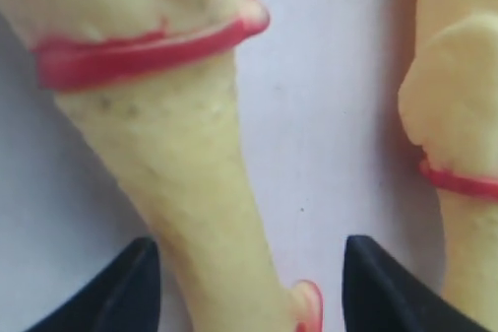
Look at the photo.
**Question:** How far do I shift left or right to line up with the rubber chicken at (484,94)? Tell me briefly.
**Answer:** Close to 7.1 cm right.

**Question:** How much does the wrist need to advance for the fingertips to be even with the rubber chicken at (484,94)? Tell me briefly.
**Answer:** Roughly 4.1 cm ahead of the tips.

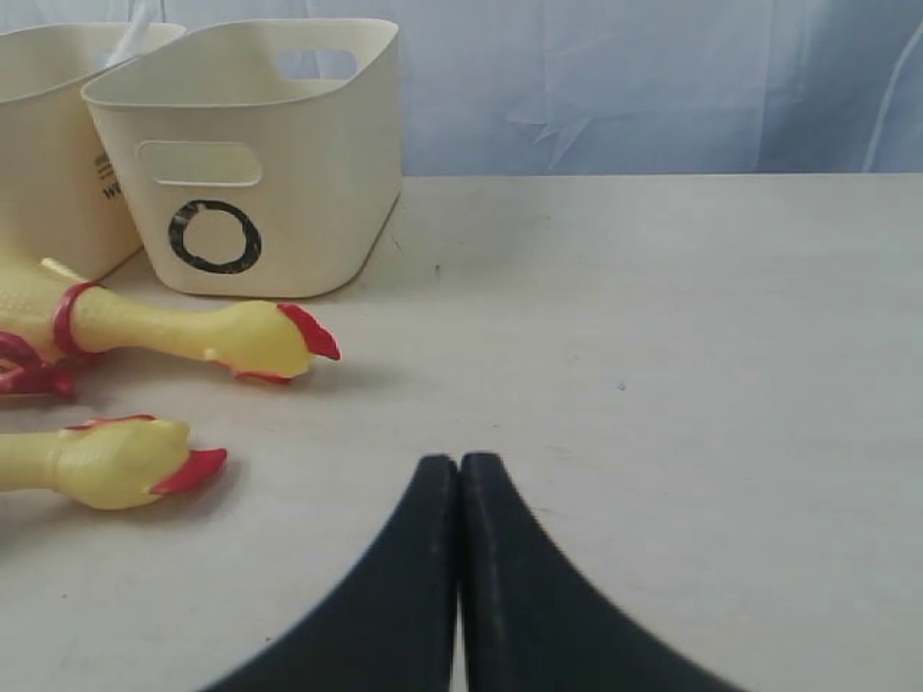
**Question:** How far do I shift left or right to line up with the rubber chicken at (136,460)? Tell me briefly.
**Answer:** Close to 15.3 cm left.

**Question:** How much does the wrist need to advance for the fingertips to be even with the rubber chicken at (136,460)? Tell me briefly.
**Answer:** Roughly 19.9 cm ahead of the tips.

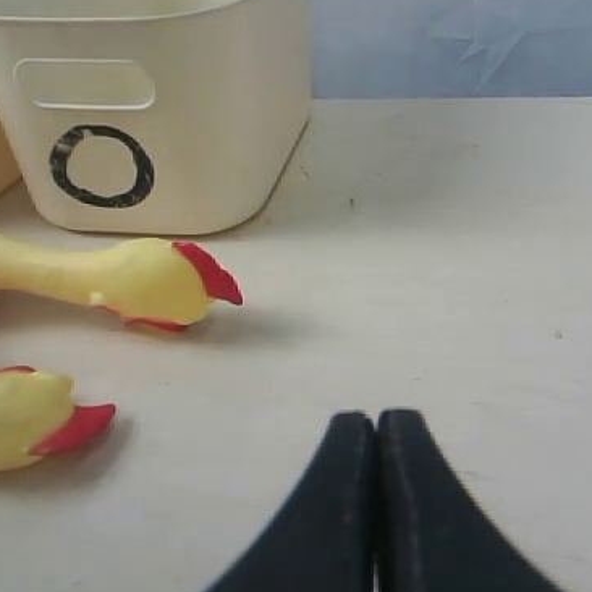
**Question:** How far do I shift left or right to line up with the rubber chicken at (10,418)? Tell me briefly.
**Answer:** Close to 15.4 cm left.

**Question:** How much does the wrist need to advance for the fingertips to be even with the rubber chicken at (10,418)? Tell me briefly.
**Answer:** Roughly 19.9 cm ahead of the tips.

